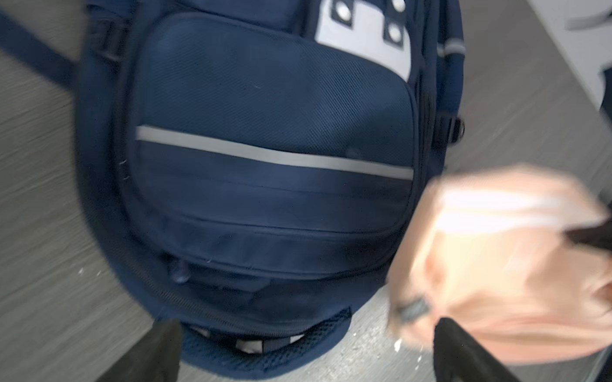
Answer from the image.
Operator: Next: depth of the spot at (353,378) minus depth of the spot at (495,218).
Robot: About 10.3 cm
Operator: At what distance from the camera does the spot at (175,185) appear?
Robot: About 20.8 cm
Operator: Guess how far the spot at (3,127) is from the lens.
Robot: About 23.7 cm
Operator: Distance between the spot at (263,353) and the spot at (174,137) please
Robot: About 16.2 cm
